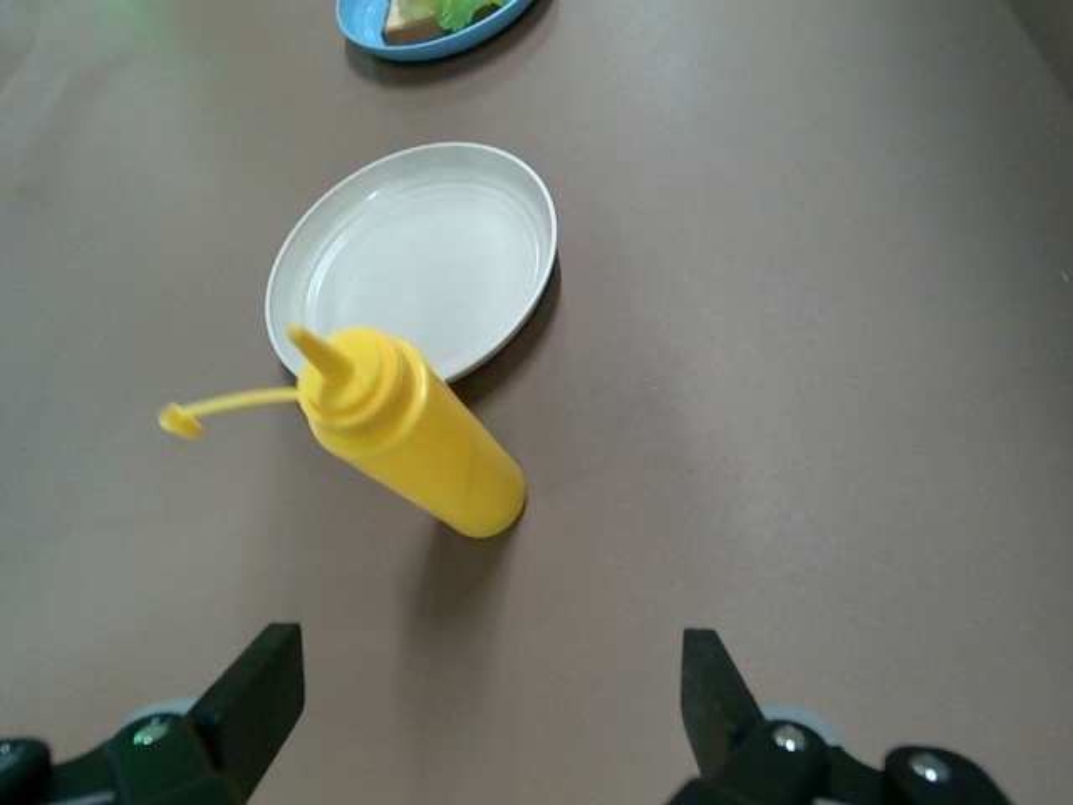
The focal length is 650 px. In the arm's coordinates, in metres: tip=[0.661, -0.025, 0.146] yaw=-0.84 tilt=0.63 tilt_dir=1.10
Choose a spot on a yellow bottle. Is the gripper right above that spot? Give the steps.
Yellow bottle: at (381, 411)
Going straight down, the gripper lands at: (601, 680)
Offset right in the picture ≈ -0.043 m
Offset up in the picture ≈ 0.073 m
Picture right, in the arm's axes = (cos(yaw), sin(yaw)) = (cos(-0.84), sin(-0.84)) = (0.667, -0.745)
Picture up, in the arm's axes = (-sin(yaw), cos(yaw)) = (0.745, 0.667)
Move = offset right · picture right + offset up · picture up = -0.043 · (0.667, -0.745) + 0.073 · (0.745, 0.667) = (0.026, 0.081) m
Goal = tip + move = (0.661, -0.025) + (0.026, 0.081) = (0.687, 0.056) m
Length of the move = √(0.026² + 0.081²) = 0.085 m
Lined up (within 0.02 m)? 0.085 ≥ 0.02, so no
